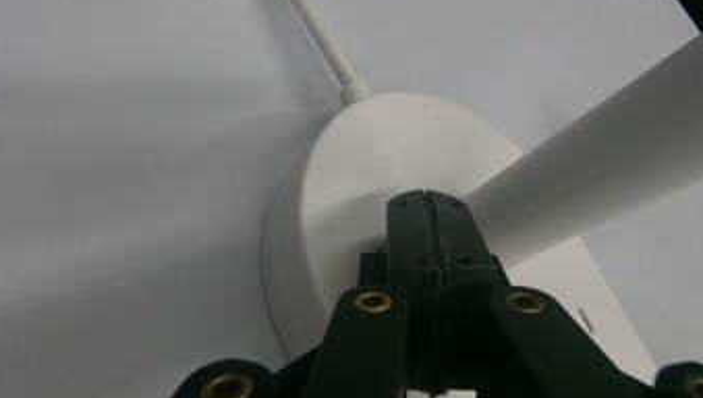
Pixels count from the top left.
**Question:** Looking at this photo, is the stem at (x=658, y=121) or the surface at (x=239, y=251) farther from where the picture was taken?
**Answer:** the surface at (x=239, y=251)

